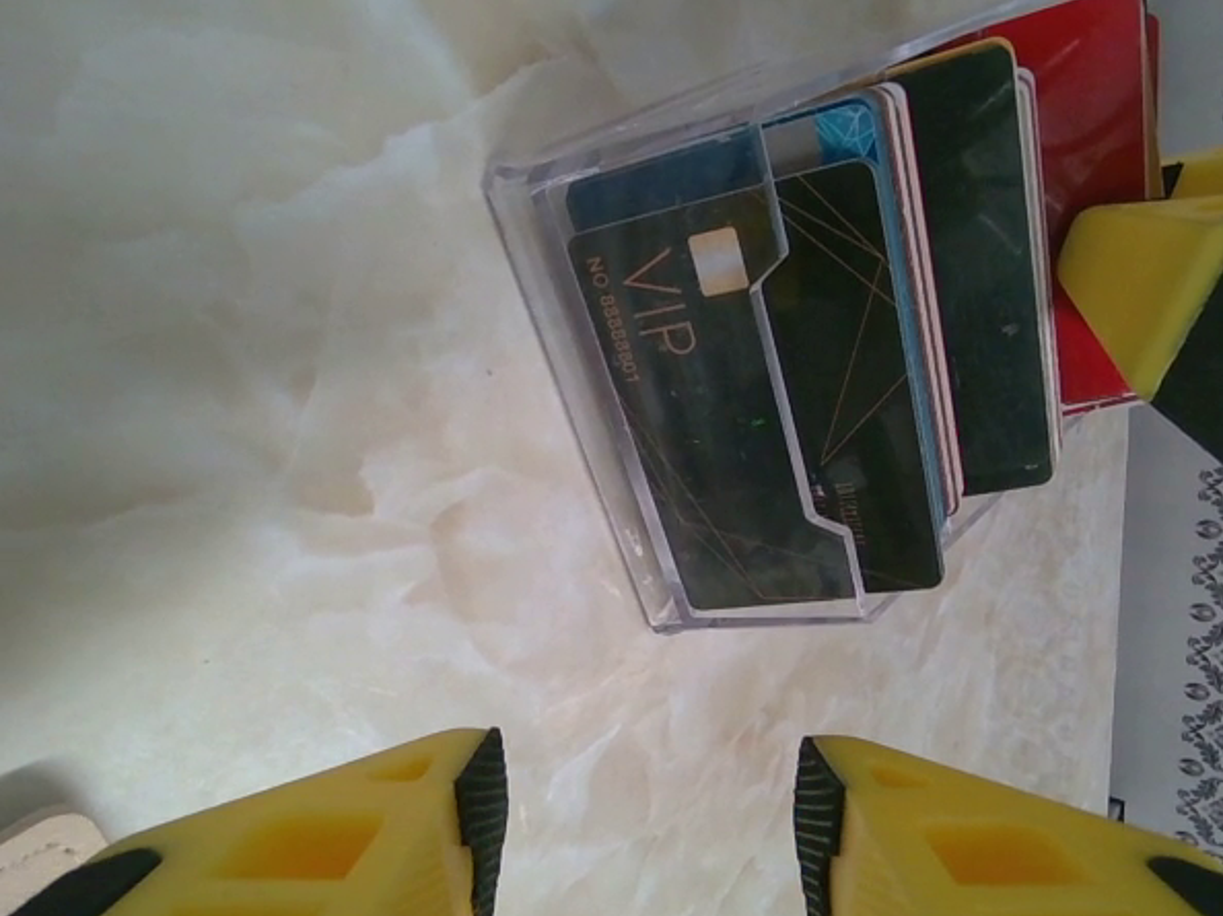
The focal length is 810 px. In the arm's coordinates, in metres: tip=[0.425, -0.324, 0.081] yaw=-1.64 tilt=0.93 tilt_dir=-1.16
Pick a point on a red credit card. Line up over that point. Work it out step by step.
Red credit card: at (1086, 52)
Where the gripper would land: (365, 663)
Offset right in the image: about 0.113 m
Offset up in the image: about 0.113 m
Image right, in the arm's axes = (cos(yaw), sin(yaw)) = (cos(-1.64), sin(-1.64)) = (-0.069, -0.998)
Image up, in the arm's axes = (-sin(yaw), cos(yaw)) = (0.998, -0.069)
Move = offset right * image right + offset up * image up = 0.113 * (-0.069, -0.998) + 0.113 * (0.998, -0.069) = (0.105, -0.121) m
Goal = tip + move = (0.425, -0.324) + (0.105, -0.121) = (0.530, -0.445) m
Distance to move = sqrt(0.105^2 + (-0.121)^2) = 0.160 m
Lined up before moving (within 0.02 m)? 0.160 >= 0.02, so no
